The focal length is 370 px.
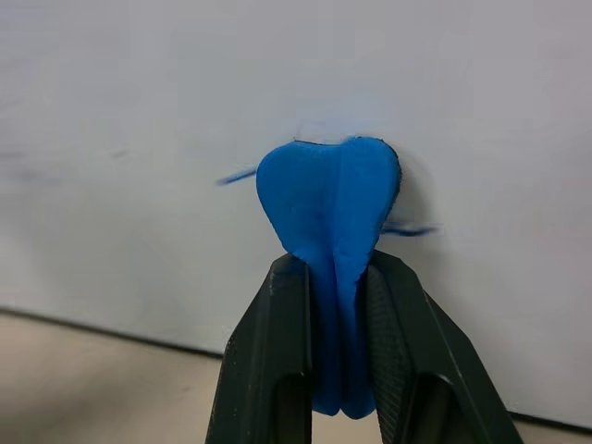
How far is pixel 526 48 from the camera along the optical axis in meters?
0.077

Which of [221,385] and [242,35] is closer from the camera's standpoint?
[221,385]

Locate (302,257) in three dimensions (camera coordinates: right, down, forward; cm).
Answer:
(0.3, 0.8, 8.6)

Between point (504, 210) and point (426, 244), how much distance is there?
22mm

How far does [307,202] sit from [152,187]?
57 mm

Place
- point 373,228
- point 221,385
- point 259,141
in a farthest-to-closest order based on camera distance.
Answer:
point 259,141, point 373,228, point 221,385

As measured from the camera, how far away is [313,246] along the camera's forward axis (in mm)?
87

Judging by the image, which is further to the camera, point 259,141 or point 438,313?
point 259,141

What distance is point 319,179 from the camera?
8.9 cm

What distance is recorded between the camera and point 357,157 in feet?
0.281

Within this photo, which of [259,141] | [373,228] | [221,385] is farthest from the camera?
[259,141]

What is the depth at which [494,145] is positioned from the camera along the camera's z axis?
8.9 centimetres

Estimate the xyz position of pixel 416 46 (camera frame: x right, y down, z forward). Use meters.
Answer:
(0.028, -0.039, 0.081)

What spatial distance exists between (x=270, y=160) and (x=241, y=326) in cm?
4.1

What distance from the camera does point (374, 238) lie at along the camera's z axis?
8.4cm

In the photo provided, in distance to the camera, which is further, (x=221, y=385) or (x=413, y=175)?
(x=413, y=175)

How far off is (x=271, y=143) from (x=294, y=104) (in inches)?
0.52

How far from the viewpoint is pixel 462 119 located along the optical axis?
0.287ft

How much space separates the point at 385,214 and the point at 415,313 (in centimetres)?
2.5

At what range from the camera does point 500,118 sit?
3.35 inches

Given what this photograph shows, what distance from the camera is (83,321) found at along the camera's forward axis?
0.557ft

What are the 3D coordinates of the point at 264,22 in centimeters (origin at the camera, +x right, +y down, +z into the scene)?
(-0.6, -4.7, 8.6)
